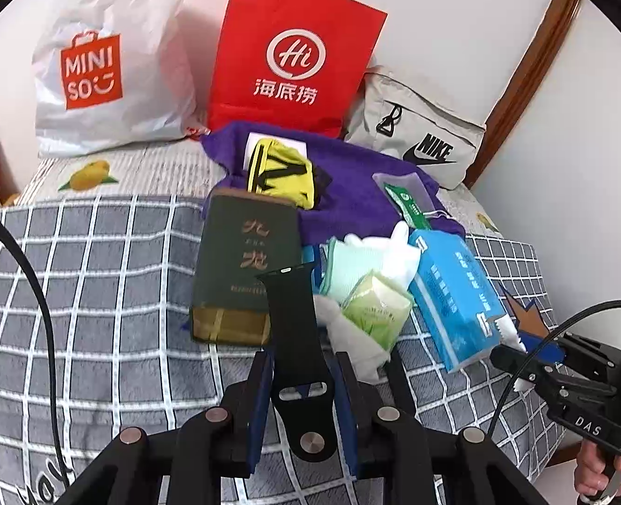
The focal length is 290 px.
1. How far back from the lens is the checked grey blanket @ x=96, y=290? In centimeters, please.
19.6 cm
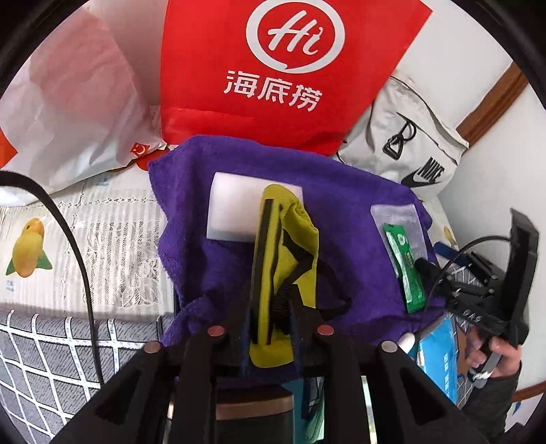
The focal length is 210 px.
2. How far back from the lens is the purple towel @ x=219, y=259? In centimeters, please.
17.0 cm
